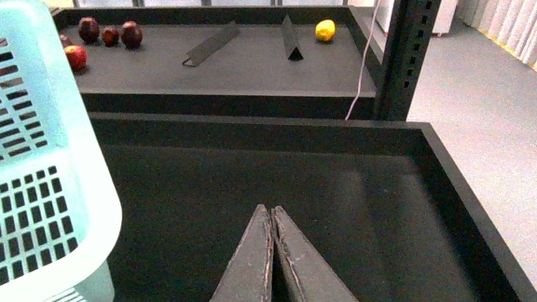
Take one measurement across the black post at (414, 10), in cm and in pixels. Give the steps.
Actual span ~ 7.1 cm
Edges: (394, 5), (435, 17)
Span in the image = sqrt((435 - 394)**2 + (17 - 5)**2) = 43 px
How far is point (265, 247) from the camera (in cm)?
8.1
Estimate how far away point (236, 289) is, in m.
0.07
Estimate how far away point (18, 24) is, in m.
0.34
